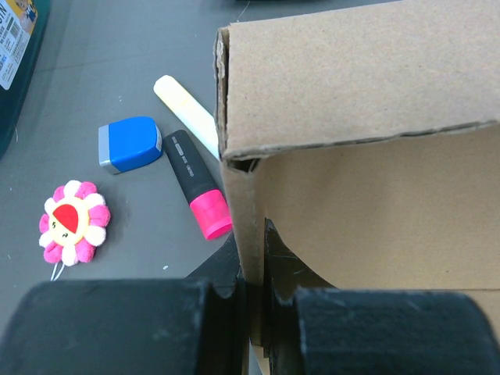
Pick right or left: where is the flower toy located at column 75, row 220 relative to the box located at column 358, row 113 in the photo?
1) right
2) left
2
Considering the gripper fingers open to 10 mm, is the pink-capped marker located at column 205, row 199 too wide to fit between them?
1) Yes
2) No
1
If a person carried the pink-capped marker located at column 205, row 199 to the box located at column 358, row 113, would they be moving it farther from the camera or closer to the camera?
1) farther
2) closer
2
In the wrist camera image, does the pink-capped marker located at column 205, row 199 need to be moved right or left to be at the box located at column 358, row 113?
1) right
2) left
1
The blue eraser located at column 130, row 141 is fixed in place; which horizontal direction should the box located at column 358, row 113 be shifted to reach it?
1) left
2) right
1
